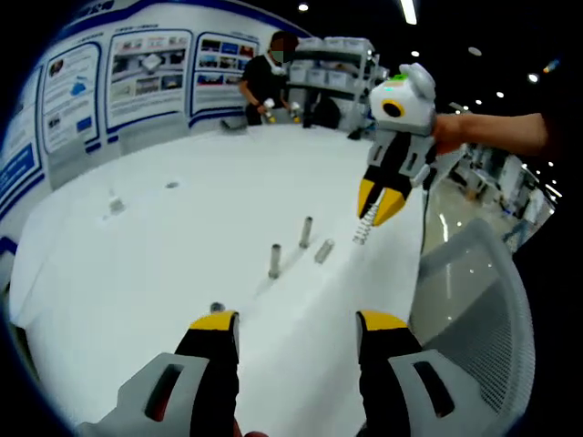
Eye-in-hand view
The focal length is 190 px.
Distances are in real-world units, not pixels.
range the spot at column 209, row 92 to the spot at column 310, row 71	1388 millimeters.
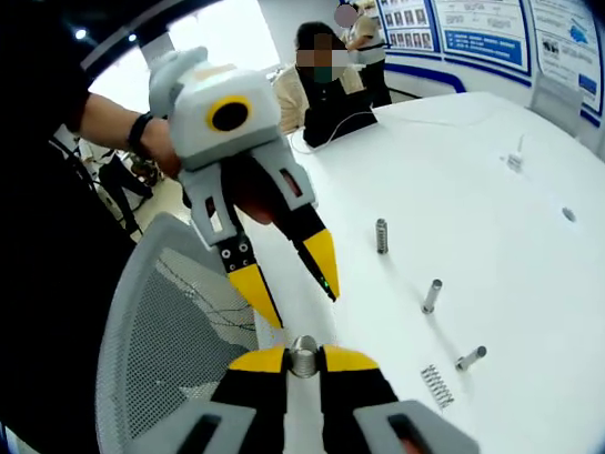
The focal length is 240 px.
range the spot at column 442, row 269 to the spot at column 350, row 232	151 millimeters.
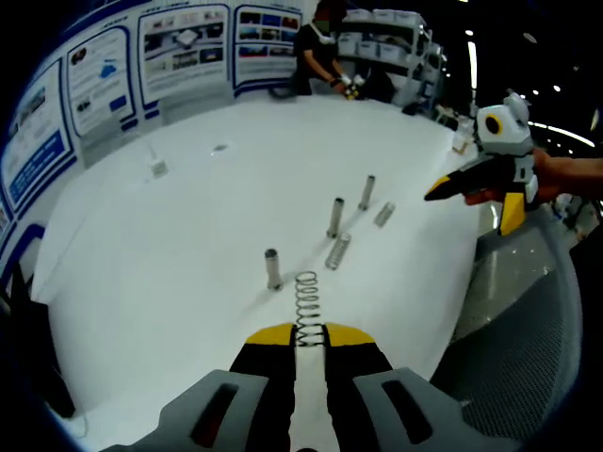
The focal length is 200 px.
range the spot at column 316, row 300 to the spot at column 339, row 196	192 millimeters.
